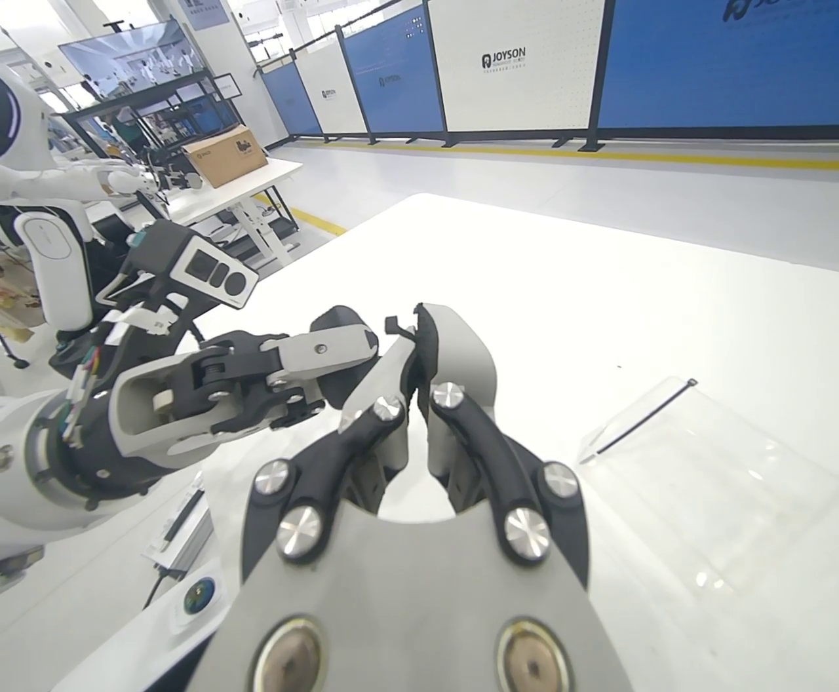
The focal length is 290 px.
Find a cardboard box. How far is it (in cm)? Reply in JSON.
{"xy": [223, 157], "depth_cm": 136.3}
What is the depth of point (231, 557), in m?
0.24
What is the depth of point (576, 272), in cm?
37.9
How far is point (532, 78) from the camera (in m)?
1.97
